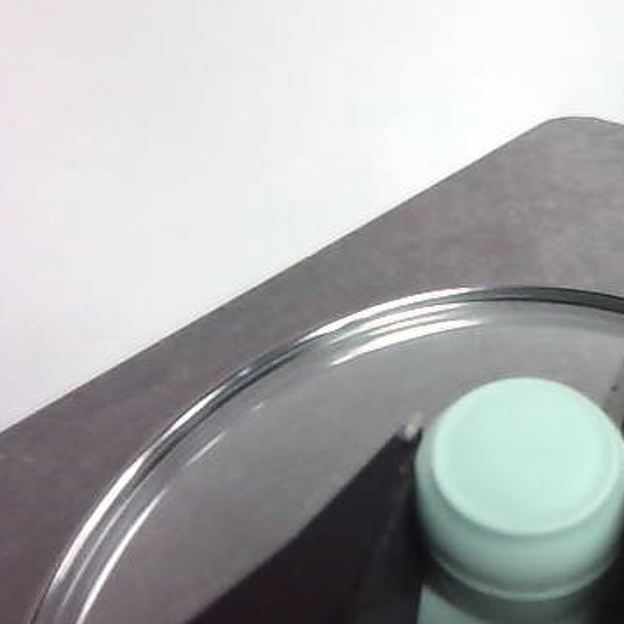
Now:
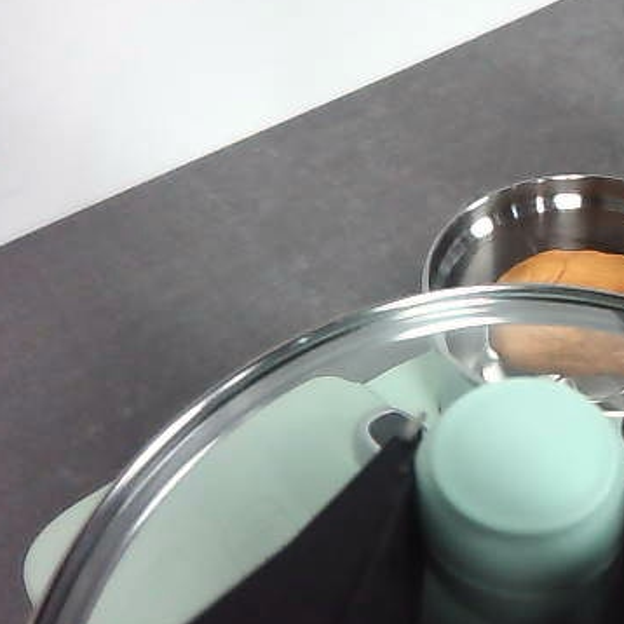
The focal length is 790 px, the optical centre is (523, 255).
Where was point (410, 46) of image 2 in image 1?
[229, 276]
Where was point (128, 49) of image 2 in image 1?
out of view
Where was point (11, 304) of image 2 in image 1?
out of view
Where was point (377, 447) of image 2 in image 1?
moved
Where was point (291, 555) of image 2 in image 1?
on the gripper
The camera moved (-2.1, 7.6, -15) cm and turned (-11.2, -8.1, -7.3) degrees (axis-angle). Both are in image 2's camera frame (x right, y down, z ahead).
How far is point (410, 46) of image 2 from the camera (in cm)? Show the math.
In image 1: (229, 276)
Lens distortion: small
Without the rotation = (229, 276) rotated by (11.2, 8.1, 7.3) degrees = (356, 93)
Parallax in x = 356 - 410 = -54 px
Pixels from centre = 356 - 523 = -167 px
Depth = (focal length * move right - pixels from centre * move ahead) / parallax = (790 * (-2.1) - (-167) * (-15)) / (-54) = (-1659 - 2505) / (-54) = -4164 / (-54) = 77.1 cm
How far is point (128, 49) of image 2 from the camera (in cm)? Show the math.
In image 1: out of view, so can't triangulate
Depth by eye: about 58.8 cm
